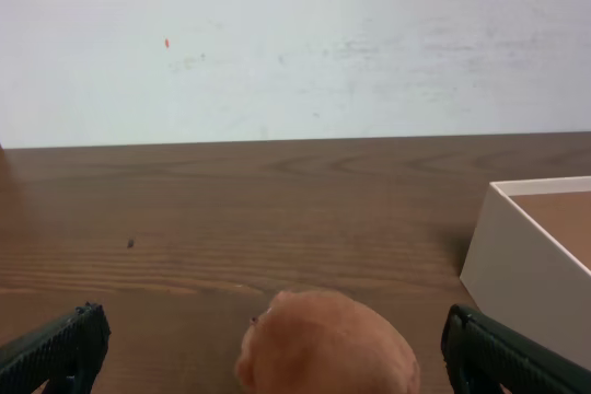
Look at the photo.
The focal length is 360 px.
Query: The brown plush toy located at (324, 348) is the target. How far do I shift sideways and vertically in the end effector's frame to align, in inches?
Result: right by 1.2; down by 3.3
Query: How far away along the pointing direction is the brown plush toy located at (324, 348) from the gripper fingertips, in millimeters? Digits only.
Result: 64
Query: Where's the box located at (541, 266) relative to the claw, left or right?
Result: right
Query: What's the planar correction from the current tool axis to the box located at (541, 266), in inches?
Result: right by 6.9; down by 2.7
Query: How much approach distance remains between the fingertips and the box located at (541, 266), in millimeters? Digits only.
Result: 114
